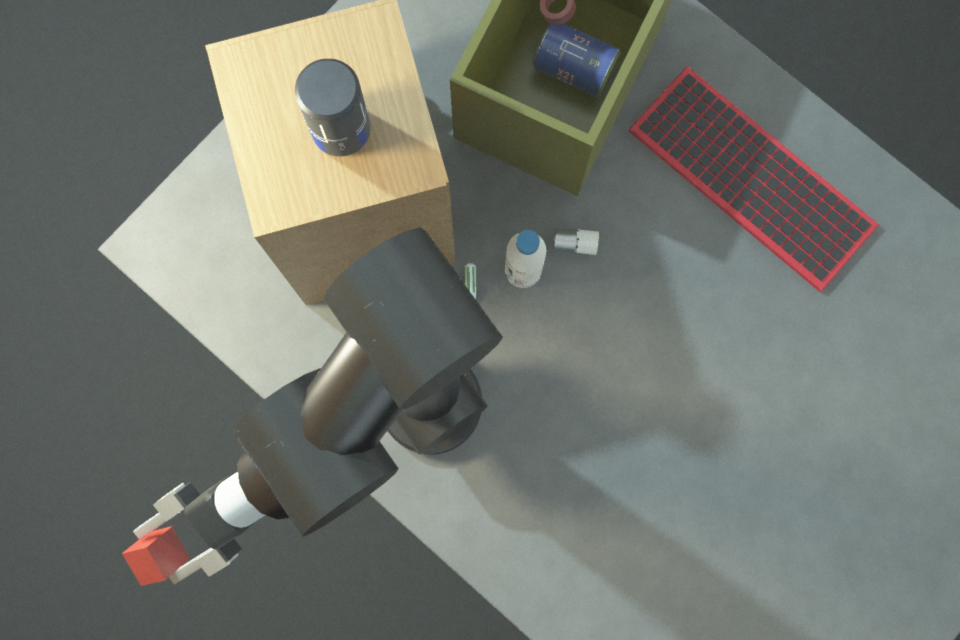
closer to viewer the cube at (156, 556) vs the battery at (576, 241)	The cube
distance from camera to the keyboard at (753, 178)	1.66 m
the can at (333, 106) camera range	1.16 m
nearer the camera, point (305, 435) or point (270, 382)	Point (305, 435)
depth to point (400, 343)	0.96 m
point (632, 383) camera range	1.62 m
straight-line distance point (400, 343) to the cube at (156, 556)	0.46 m
distant one of point (313, 132), point (713, 160)	Point (713, 160)
